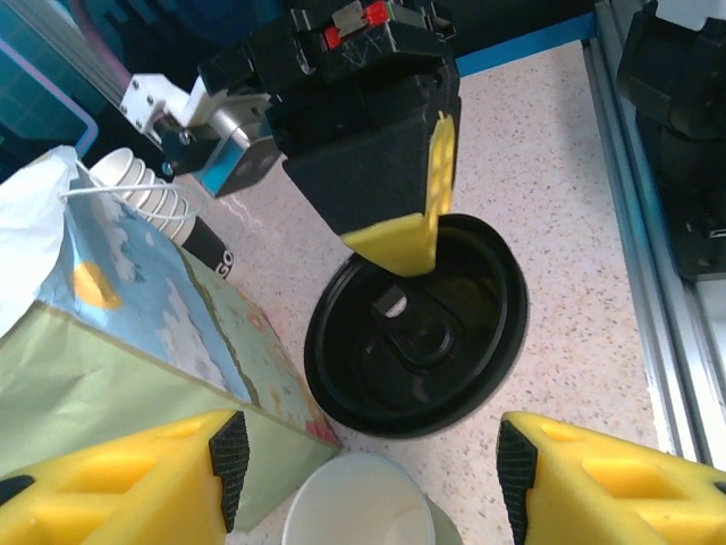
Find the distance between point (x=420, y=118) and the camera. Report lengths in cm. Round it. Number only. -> 14
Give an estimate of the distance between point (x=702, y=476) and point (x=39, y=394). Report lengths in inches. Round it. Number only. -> 10
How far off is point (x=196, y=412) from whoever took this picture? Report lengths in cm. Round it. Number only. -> 27
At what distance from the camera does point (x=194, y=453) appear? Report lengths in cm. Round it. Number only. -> 7
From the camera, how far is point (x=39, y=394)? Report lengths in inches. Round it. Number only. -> 8
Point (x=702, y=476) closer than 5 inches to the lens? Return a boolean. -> true
